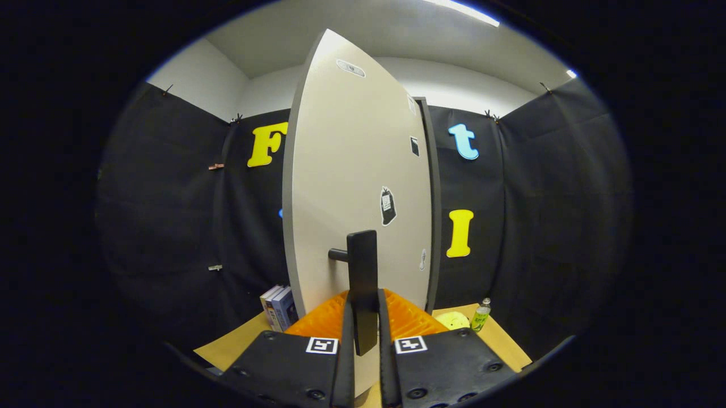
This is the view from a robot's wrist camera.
Prompt: What depth would a depth sensor at the camera report for pixel [251, 195] in cm? Number only.
Response: 32.5

Prompt: Depth to pixel [236, 228], please. Answer in cm. Number only.
Response: 32.1

Prompt: Tell me the distance from the viewpoint to pixel [473, 168]. Answer in cm. Number only.
Response: 33.6

Prompt: i need the depth for pixel [450, 114]
Answer in cm. Number only.
Response: 33.6

Prompt: How far back from the lens is pixel [232, 175] in cm? Number only.
Response: 32.4

